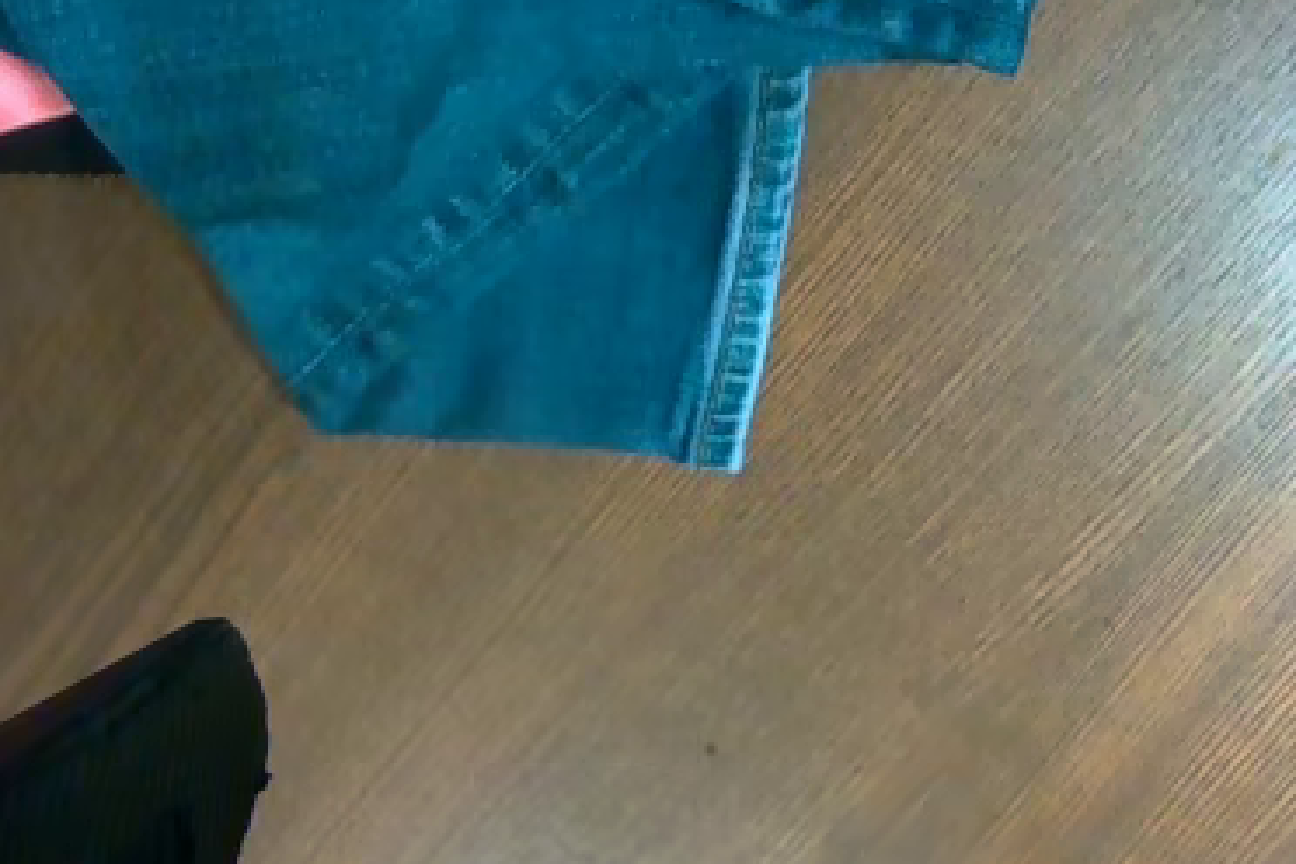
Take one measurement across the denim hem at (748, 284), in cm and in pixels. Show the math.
True size ≈ 10.2 cm
Opposite edges: (713, 469), (789, 76)
Size in pixels = √((789 - 713)² + (469 - 76)²) = 400 px
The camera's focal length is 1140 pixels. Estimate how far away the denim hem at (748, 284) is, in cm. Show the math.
Distance from the camera = focal length × true size / size in pixels = 1140 × 10.2 / 400 = 29.1 cm
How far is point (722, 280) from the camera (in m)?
0.285
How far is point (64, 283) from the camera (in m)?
0.293
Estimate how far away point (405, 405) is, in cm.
29.3
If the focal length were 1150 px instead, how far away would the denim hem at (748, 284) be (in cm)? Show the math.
Distance from the camera = focal length × true size / size in pixels = 1150 × 10.2 / 400 = 29.3 cm
